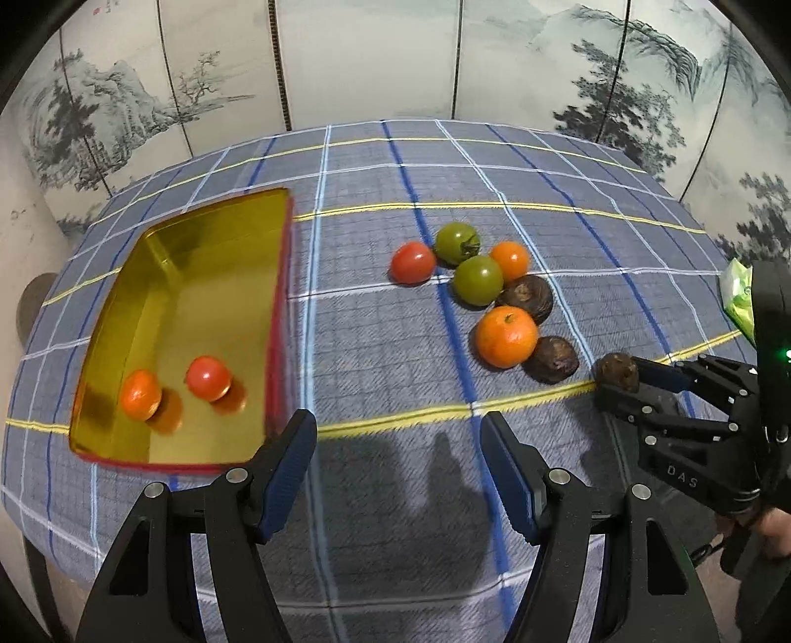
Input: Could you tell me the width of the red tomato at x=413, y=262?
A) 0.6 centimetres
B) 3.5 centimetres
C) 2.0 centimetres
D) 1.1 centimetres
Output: B
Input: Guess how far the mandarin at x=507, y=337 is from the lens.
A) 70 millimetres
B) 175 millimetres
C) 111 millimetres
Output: B
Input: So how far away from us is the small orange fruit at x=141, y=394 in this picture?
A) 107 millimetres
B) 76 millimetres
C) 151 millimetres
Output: C
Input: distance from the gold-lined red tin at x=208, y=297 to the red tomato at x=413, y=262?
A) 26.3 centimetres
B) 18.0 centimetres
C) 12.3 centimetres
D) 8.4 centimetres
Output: B
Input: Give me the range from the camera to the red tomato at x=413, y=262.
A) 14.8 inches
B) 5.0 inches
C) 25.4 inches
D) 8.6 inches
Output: D
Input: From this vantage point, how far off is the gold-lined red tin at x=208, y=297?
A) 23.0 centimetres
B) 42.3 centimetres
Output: A
